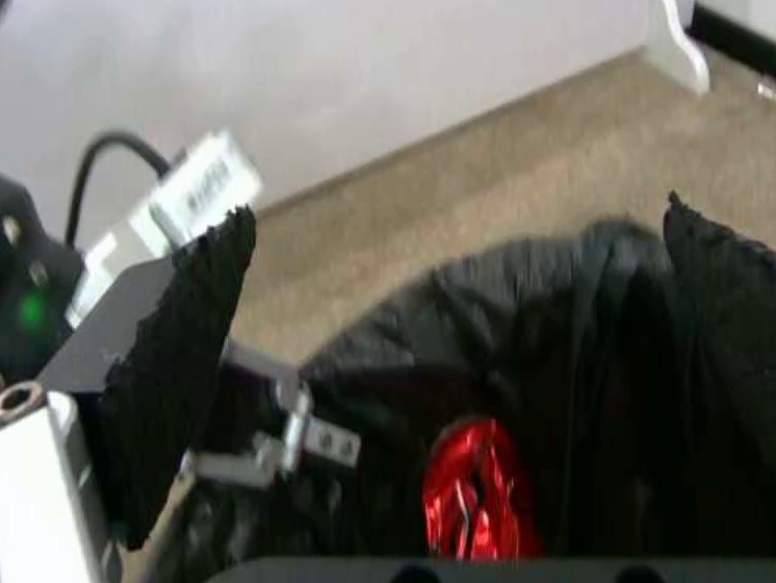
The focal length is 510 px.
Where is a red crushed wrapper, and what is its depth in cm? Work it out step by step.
Location: (474, 488)
Edges: (422, 495), (528, 486)
Size in pixels = sqrt((528 - 422)^2 + (495 - 486)^2) = 106 px
Physical size ≈ 5.1 cm
Depth = focal length * physical size / size in pixels = 510 * 5.1 / 106 = 24.5 cm
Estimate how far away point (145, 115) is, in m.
0.653
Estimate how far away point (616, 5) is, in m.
0.887
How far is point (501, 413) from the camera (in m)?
0.240
